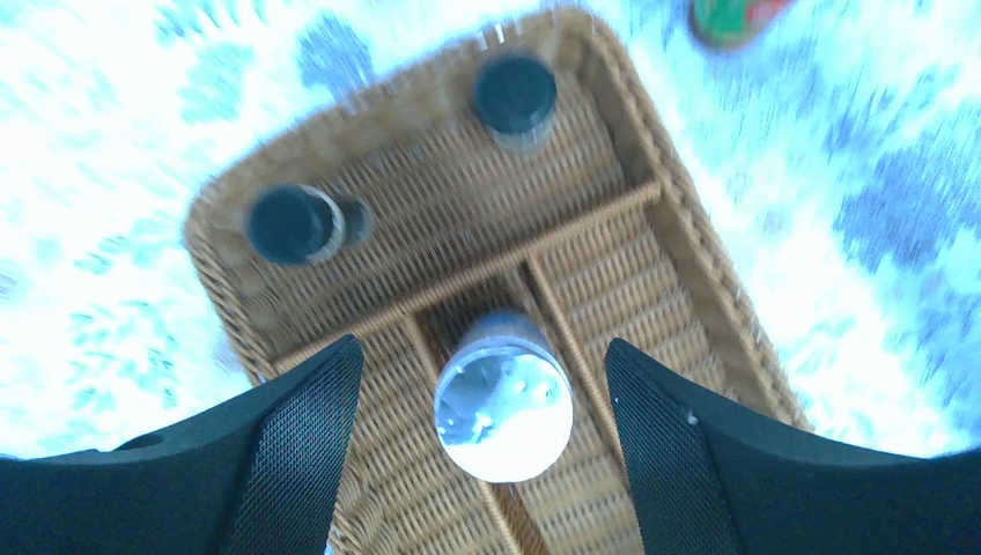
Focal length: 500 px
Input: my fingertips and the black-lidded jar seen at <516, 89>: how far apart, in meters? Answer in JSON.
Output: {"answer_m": 0.142}
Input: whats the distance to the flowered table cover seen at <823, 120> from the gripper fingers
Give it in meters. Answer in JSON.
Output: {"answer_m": 0.334}
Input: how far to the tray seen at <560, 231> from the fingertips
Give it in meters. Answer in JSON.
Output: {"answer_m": 0.159}
